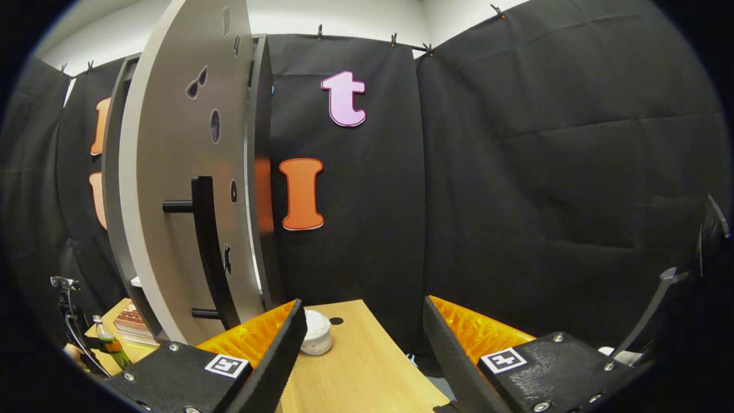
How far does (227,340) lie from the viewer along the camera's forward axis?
3.37 inches

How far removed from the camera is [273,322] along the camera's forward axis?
11.5 centimetres

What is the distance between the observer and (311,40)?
768mm

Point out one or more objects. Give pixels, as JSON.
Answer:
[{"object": "small white round container", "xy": [315, 333]}, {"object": "black bar handle", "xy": [206, 245]}]

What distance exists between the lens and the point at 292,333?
11.7 cm

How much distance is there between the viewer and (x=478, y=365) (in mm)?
70

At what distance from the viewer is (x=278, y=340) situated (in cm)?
9.7

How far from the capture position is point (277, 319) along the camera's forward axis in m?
0.12

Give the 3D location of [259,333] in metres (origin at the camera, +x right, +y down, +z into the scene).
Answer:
(-0.051, 0.072, 0.100)

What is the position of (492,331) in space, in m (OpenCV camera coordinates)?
(0.058, 0.066, 0.091)

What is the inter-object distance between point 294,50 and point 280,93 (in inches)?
8.93

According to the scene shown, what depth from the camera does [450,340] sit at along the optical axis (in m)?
0.10
